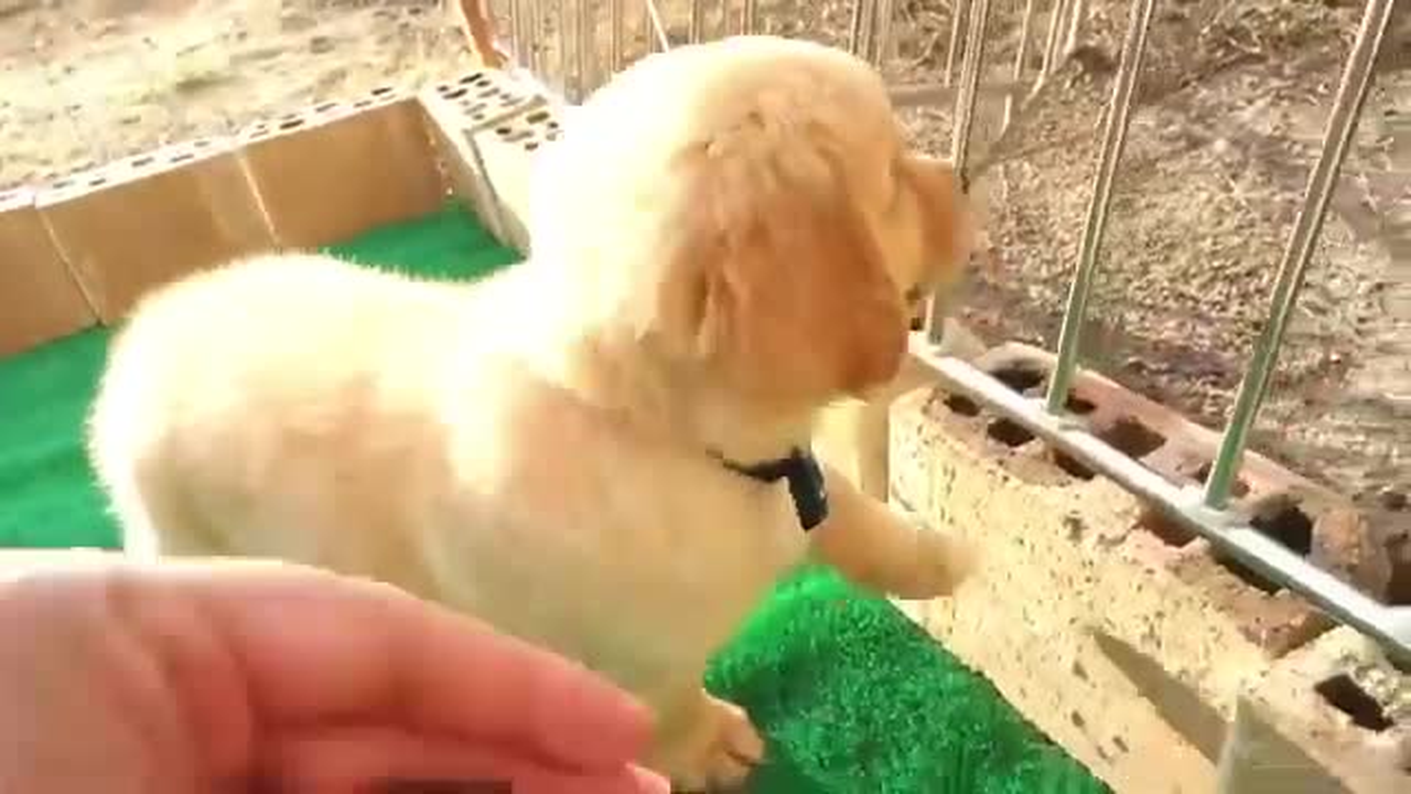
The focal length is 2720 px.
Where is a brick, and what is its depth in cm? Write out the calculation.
Position in the image: (153, 219)
Edges: (56, 245), (254, 192)
Size in pixels = √((254 − 56)² + (245 − 192)²) = 205 px
True size ≈ 19.0 cm
Distance = focal length × true size ÷ size in pixels = 2720 × 19.0 ÷ 205 = 252.1 cm
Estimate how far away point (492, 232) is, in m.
2.62
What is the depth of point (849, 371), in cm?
164.0
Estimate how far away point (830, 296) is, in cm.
161.7
